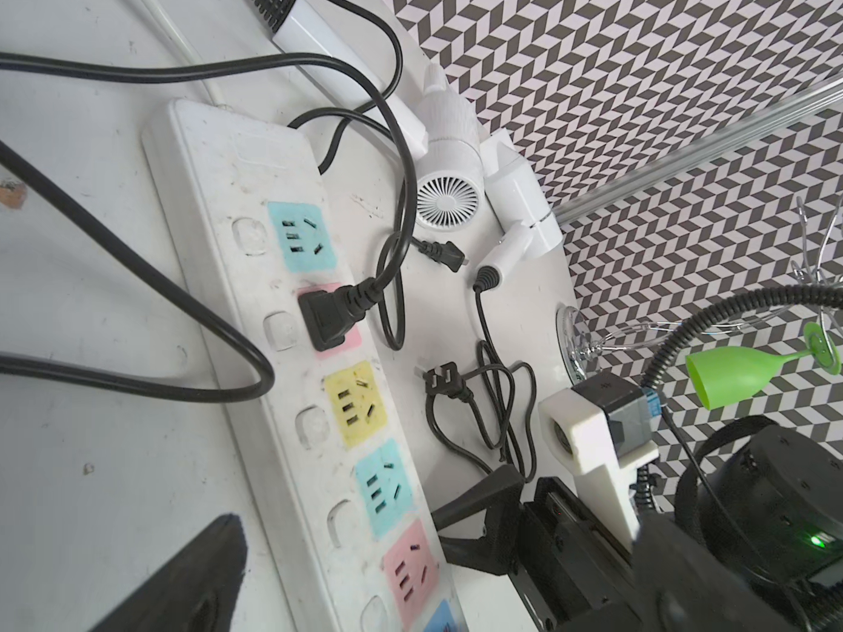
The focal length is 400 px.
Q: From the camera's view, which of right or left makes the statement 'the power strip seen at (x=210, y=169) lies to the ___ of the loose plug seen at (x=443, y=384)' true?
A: left
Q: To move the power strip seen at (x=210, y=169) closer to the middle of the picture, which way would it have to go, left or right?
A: right
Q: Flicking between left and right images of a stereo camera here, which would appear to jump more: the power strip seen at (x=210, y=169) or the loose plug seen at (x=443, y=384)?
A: the power strip
